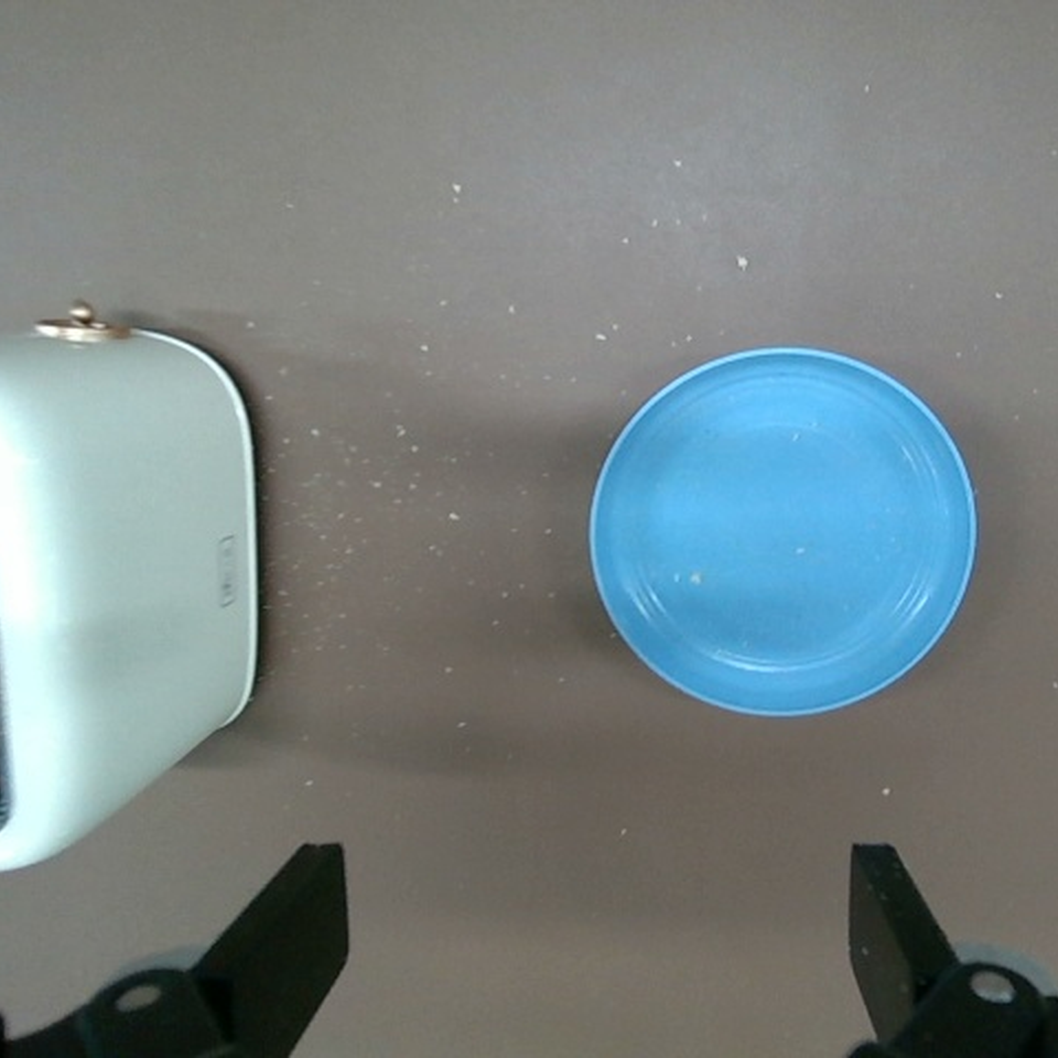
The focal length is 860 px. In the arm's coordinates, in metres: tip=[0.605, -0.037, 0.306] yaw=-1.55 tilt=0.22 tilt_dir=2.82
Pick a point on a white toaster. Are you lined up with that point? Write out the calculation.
White toaster: pixel (98, 439)
Going straight down, the gripper lands at: (678, 486)
Error right in the picture ≈ -0.232 m
Error up in the picture ≈ 0.049 m
Picture right, in the arm's axes = (cos(yaw), sin(yaw)) = (cos(-1.55), sin(-1.55)) = (0.021, -1.000)
Picture up, in the arm's axes = (-sin(yaw), cos(yaw)) = (1.000, 0.021)
Move = error right × picture right + error up × picture up = -0.232 × (0.021, -1.000) + 0.049 × (1.000, 0.021) = (0.044, 0.233) m
New position = tip + move = (0.605, -0.037) + (0.044, 0.233) = (0.649, 0.196) m
Length of the move = √(0.044² + 0.233²) = 0.237 m
Lined up (within 0.02 m)? 0.237 ≥ 0.02, so no
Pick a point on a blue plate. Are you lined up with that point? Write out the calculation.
Blue plate: pixel (783, 519)
Going straight down, the gripper lands at: (678, 486)
Error right in the picture ≈ 0.056 m
Error up in the picture ≈ -0.018 m
Picture right, in the arm's axes = (cos(yaw), sin(yaw)) = (cos(-1.55), sin(-1.55)) = (0.021, -1.000)
Picture up, in the arm's axes = (-sin(yaw), cos(yaw)) = (1.000, 0.021)
Move = error right × picture right + error up × picture up = 0.056 × (0.021, -1.000) + (-0.018) × (1.000, 0.021) = (-0.017, -0.056) m
New position = tip + move = (0.605, -0.037) + (-0.017, -0.056) = (0.588, -0.093) m
Length of the move = √((-0.017)² + (-0.056)²) = 0.059 m
Lined up (within 0.02 m)? 0.059 ≥ 0.02, so no
